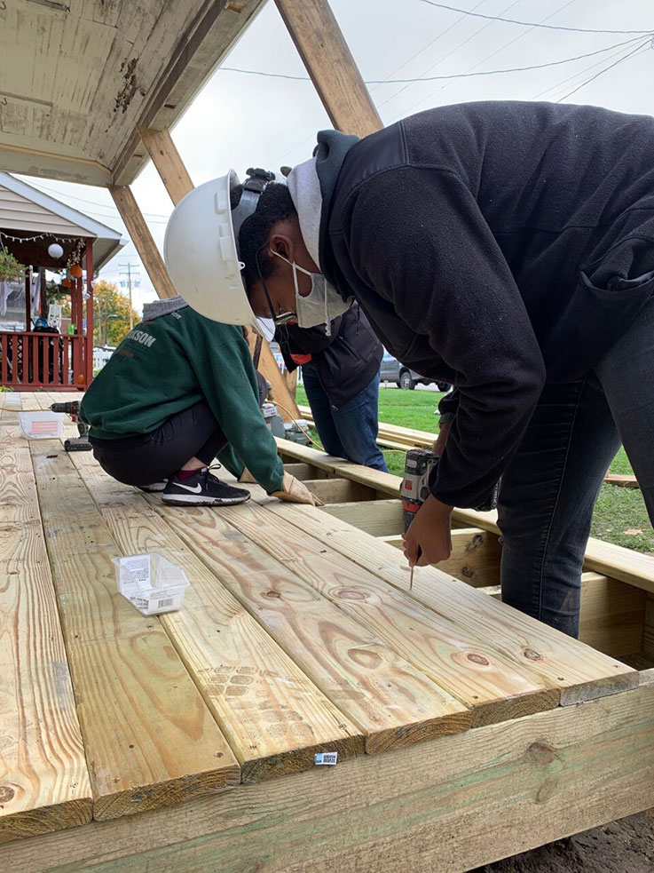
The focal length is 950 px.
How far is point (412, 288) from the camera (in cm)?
142.1
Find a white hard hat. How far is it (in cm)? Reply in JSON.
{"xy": [208, 253], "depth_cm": 172.0}
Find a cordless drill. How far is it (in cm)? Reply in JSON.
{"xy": [421, 484], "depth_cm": 181.4}
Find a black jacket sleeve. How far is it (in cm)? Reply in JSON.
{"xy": [453, 313], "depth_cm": 140.4}
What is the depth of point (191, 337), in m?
2.400
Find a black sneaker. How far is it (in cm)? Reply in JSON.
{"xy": [202, 491], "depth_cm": 261.3}
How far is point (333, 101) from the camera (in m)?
2.790
